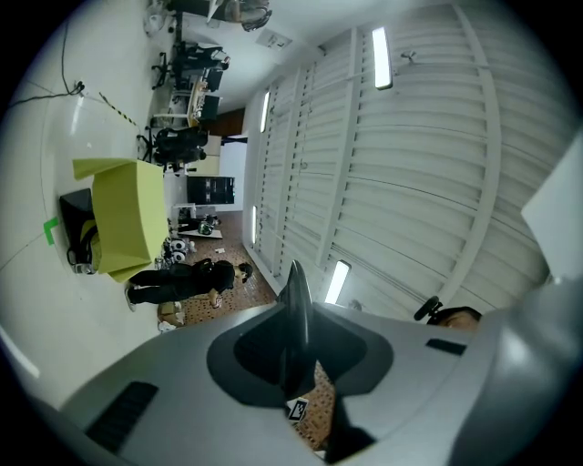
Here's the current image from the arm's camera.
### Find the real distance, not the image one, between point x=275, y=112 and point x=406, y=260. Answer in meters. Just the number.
4.84

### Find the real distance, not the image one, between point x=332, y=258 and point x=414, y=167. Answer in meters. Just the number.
1.80

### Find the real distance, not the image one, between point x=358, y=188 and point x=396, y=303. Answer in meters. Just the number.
1.65

